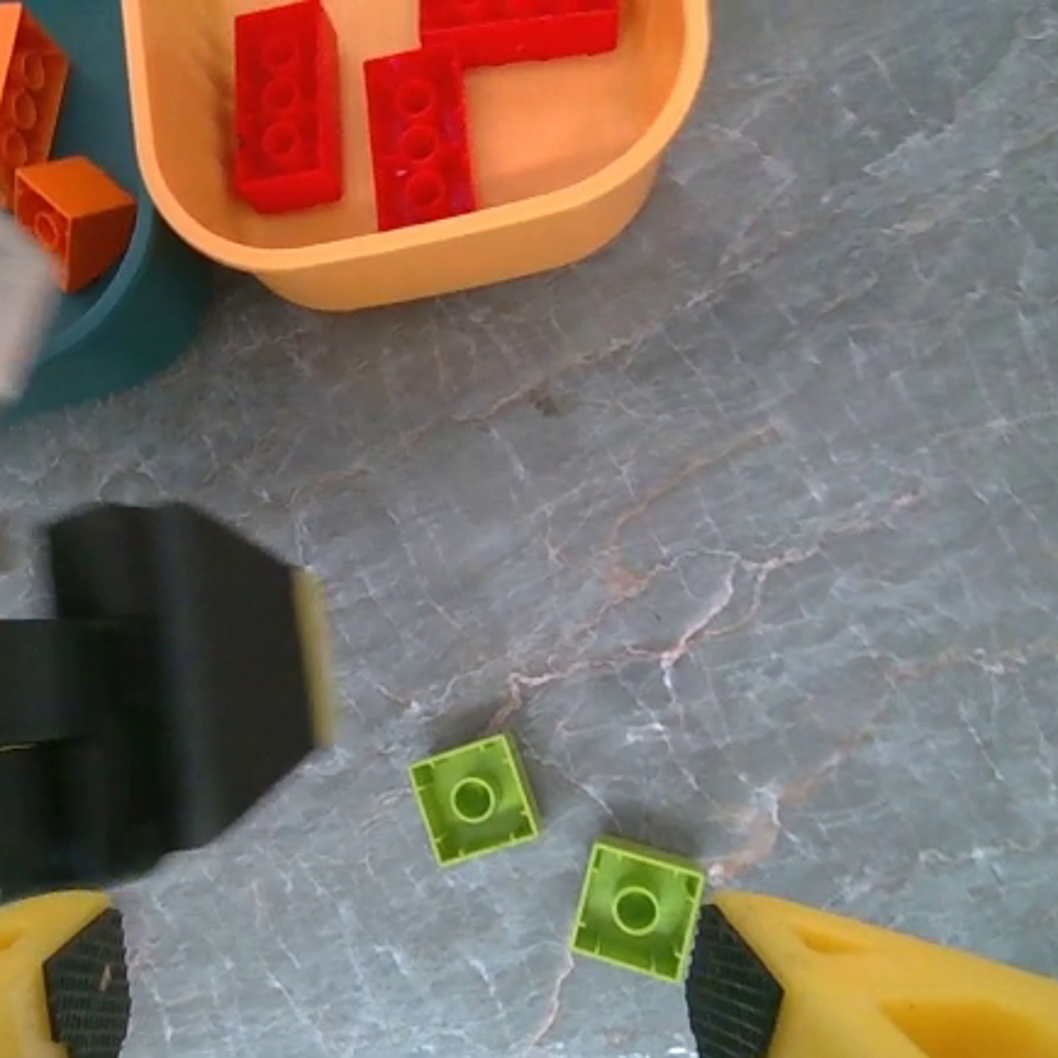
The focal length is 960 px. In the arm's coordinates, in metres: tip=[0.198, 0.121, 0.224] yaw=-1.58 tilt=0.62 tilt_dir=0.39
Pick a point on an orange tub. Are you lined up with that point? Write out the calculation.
Orange tub: at (569, 135)
Spot straight below the gripper: (587, 766)
Offset right in the picture: about 0.000 m
Offset up in the picture: about 0.207 m
Picture right, in the arm's axes = (cos(yaw), sin(yaw)) = (cos(-1.58), sin(-1.58)) = (-0.009, -1.000)
Picture up, in the arm's axes = (-sin(yaw), cos(yaw)) = (1.000, -0.009)
Move = offset right * picture right + offset up * picture up = 0.000 * (-0.009, -1.000) + 0.207 * (1.000, -0.009) = (0.207, -0.002) m
Target = tip + move = (0.198, 0.121) + (0.207, -0.002) = (0.405, 0.119) m
Distance to move = sqrt(0.207^2 + (-0.002)^2) = 0.207 m
Lined up (within 0.02 m)? 0.207 >= 0.02, so no
